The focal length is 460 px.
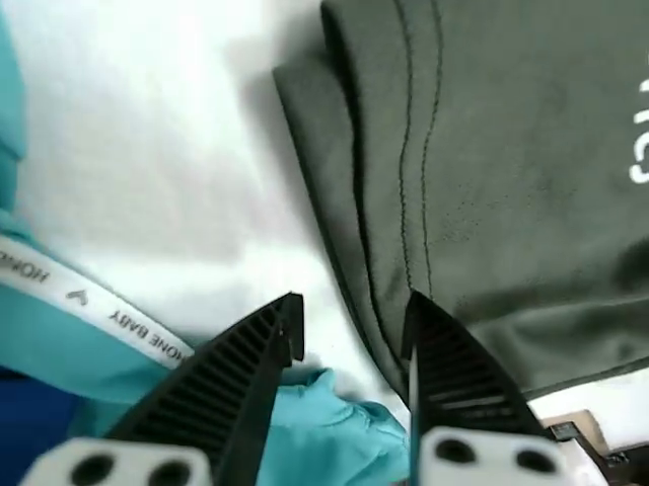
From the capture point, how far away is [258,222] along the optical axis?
12.9 centimetres

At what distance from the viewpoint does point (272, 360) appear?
109mm

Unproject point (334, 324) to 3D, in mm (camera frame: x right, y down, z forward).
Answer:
(7, 31, 162)

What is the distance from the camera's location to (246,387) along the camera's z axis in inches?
3.69

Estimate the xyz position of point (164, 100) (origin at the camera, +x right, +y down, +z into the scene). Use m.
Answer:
(-0.034, -0.031, 0.104)

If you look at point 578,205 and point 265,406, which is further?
point 578,205

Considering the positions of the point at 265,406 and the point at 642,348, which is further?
the point at 642,348

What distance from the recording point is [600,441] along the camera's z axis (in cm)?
26.1

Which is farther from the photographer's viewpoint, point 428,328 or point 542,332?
point 542,332

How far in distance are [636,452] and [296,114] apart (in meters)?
0.303

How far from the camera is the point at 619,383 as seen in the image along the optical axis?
214mm

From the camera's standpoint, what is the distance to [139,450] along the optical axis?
0.074m

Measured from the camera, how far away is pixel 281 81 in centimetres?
10.7

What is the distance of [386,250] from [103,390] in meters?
0.096

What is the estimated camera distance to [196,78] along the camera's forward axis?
0.103 m

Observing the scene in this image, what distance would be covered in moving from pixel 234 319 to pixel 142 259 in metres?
0.036

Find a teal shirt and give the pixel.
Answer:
(61,335)

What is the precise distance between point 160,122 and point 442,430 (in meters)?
0.087
